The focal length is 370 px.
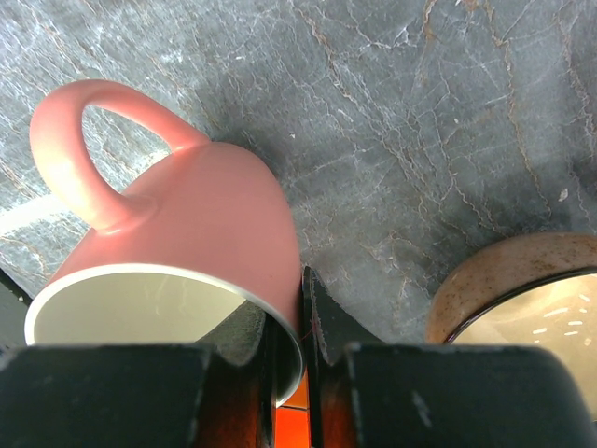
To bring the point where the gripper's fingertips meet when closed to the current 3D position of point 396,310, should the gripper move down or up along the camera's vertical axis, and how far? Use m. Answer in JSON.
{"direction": "down", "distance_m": 0.040}

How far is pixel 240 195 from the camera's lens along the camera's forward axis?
0.125 meters

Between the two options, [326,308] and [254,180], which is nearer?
[326,308]

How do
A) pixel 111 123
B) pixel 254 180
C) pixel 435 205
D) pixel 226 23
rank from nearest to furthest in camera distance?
1. pixel 254 180
2. pixel 226 23
3. pixel 111 123
4. pixel 435 205

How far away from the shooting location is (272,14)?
6.26 inches

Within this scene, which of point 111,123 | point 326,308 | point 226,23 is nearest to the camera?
point 326,308

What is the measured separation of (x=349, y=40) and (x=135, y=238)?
129 millimetres

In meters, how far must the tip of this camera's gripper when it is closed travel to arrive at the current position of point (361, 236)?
0.086

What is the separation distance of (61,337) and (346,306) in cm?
9.0

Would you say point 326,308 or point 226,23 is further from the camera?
point 226,23

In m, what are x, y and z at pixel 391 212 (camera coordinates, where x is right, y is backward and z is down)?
(0.055, -0.213, -0.007)

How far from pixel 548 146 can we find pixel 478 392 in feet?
0.667

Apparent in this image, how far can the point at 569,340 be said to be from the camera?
0.222 m

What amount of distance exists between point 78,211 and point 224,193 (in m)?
0.044

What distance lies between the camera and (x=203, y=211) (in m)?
0.110

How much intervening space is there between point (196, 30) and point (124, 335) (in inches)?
5.29

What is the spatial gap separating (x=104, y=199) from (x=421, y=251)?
18.7 cm

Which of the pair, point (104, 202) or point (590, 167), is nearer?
point (104, 202)

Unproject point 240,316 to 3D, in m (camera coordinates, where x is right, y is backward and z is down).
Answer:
(-0.015, -0.094, 0.024)

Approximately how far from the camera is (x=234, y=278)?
0.094 m

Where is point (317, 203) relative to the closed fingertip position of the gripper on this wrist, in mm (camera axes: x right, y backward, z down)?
(14, -62, -33)

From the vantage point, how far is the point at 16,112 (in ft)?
0.609

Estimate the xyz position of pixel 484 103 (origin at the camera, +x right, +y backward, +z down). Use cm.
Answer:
(9.2, -17.7, -6.0)

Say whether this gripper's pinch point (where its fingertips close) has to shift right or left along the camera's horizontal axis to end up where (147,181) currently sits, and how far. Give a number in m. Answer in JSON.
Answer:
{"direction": "left", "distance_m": 0.049}

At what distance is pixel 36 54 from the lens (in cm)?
17.0

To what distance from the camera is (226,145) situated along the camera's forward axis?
16.2cm

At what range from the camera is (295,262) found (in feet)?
0.422
